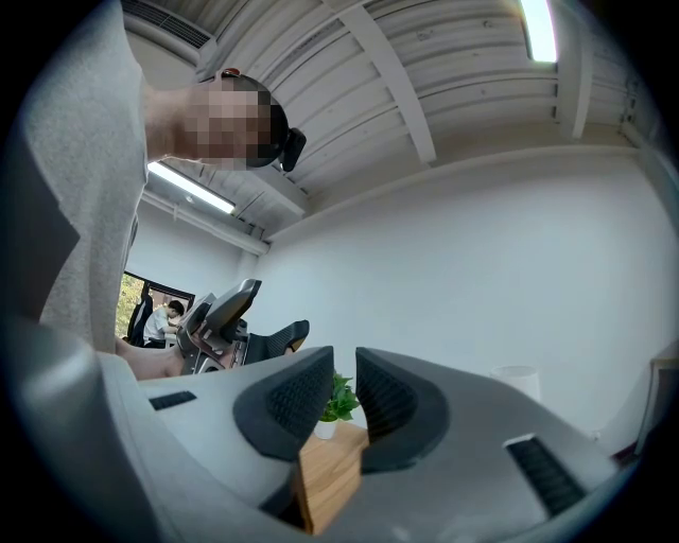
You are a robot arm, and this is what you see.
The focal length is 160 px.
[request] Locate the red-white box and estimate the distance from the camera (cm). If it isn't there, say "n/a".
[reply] n/a
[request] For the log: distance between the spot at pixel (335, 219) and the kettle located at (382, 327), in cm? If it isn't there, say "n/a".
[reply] n/a
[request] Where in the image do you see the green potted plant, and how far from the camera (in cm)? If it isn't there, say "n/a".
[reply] (337, 404), 52 centimeters
